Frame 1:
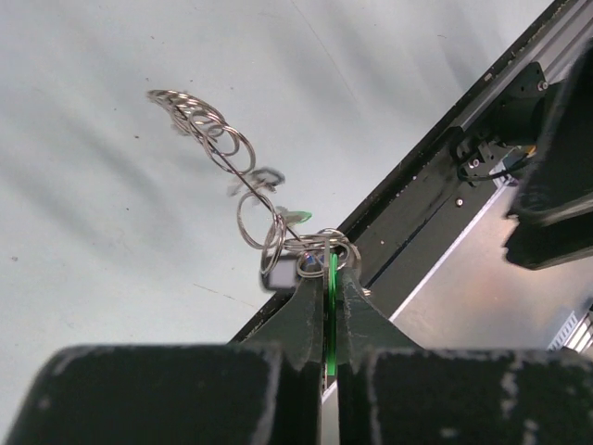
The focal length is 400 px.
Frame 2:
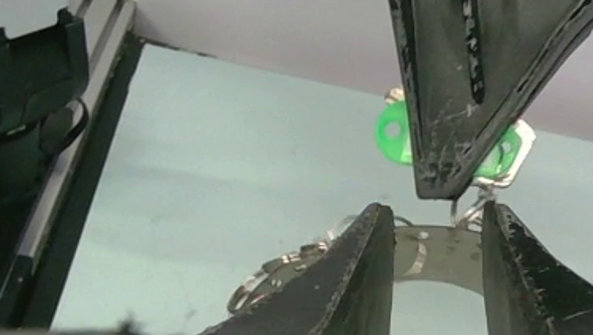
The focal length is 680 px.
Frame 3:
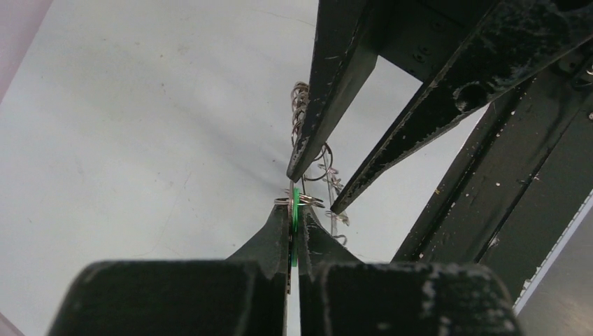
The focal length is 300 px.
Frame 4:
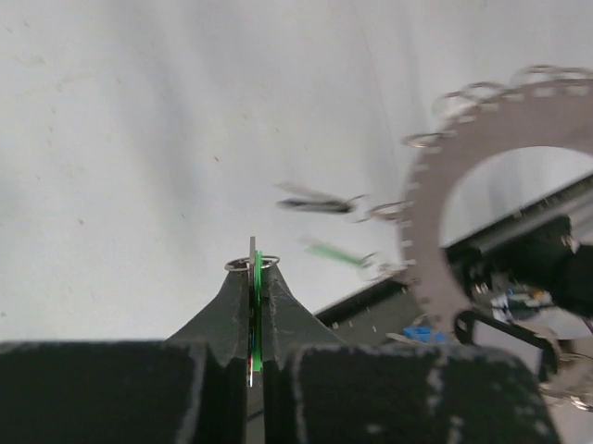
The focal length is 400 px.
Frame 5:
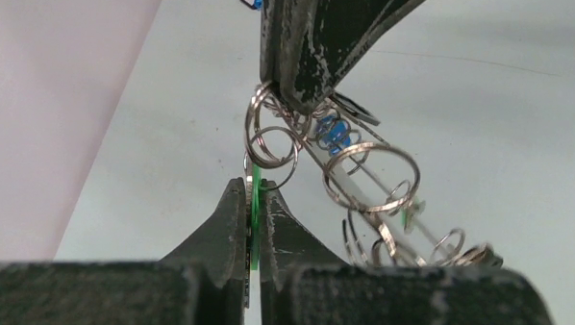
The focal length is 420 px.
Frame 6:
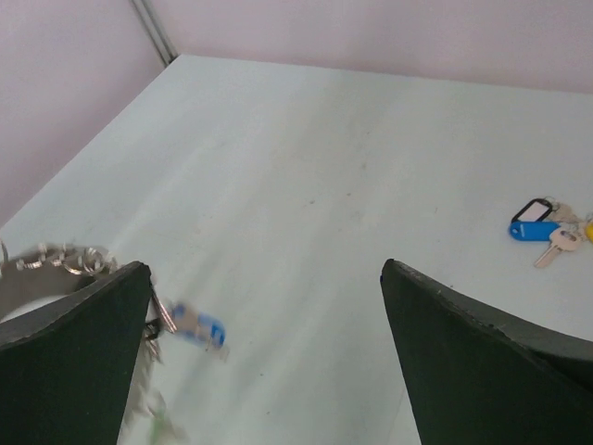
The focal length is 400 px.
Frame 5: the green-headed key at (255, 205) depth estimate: 116 millimetres
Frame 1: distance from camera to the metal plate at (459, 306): 565 millimetres
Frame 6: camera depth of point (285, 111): 646 millimetres
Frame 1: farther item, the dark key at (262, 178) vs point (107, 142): the dark key at (262, 178)
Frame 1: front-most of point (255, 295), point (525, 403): point (525, 403)
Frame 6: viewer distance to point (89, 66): 759 millimetres
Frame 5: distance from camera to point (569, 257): 344 millimetres
